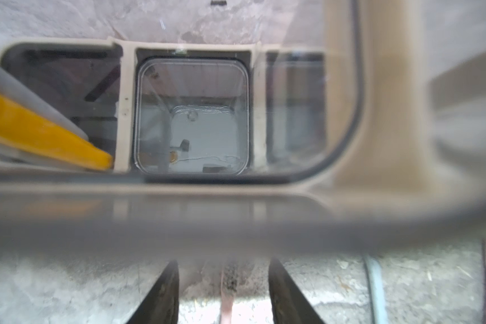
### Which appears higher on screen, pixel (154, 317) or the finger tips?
the finger tips

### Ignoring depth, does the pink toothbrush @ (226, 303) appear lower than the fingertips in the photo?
yes

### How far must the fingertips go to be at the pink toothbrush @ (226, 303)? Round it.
0.03 metres

